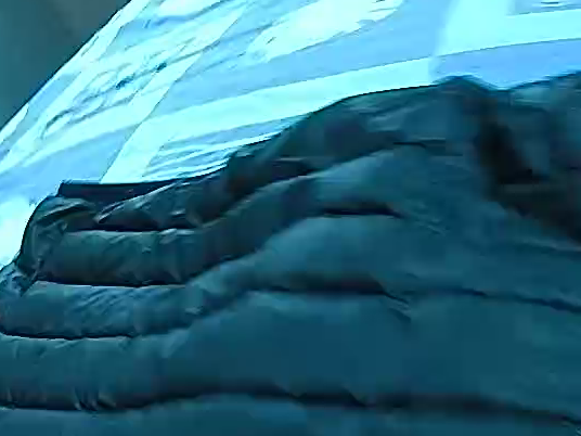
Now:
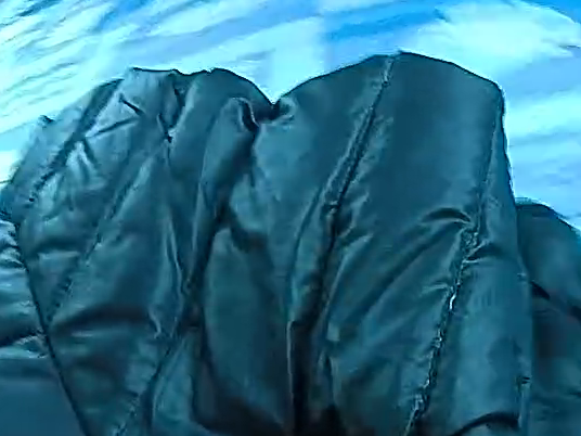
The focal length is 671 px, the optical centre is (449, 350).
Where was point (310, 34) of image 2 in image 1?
out of view
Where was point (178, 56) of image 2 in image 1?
out of view
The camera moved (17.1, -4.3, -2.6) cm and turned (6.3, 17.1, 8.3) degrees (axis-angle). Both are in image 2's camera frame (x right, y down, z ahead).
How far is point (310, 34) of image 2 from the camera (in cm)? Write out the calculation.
In image 1: out of view, so can't triangulate
Depth by eye ≈ 52.1 cm
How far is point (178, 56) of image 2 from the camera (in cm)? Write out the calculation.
In image 1: out of view, so can't triangulate
Depth by eye ≈ 55.3 cm
